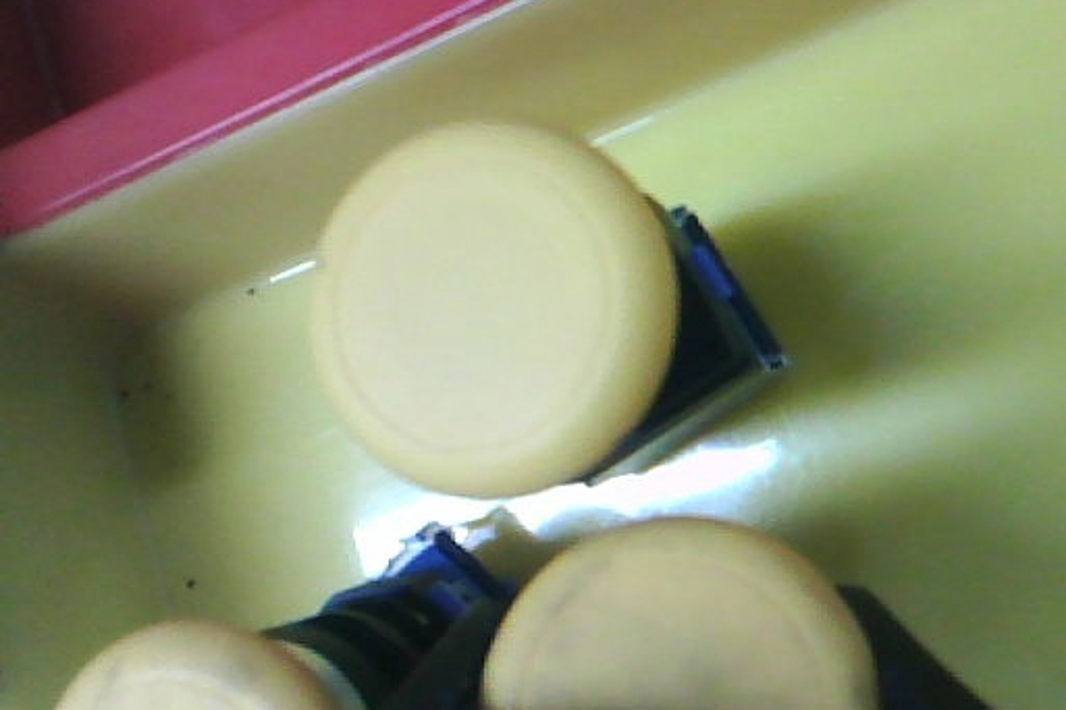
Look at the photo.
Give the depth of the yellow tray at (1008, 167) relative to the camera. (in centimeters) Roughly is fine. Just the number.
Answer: 16
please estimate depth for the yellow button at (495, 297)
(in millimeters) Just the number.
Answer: 100
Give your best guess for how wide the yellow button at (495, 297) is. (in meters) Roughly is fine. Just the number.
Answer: 0.04
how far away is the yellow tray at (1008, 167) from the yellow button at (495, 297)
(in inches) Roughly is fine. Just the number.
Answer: 4
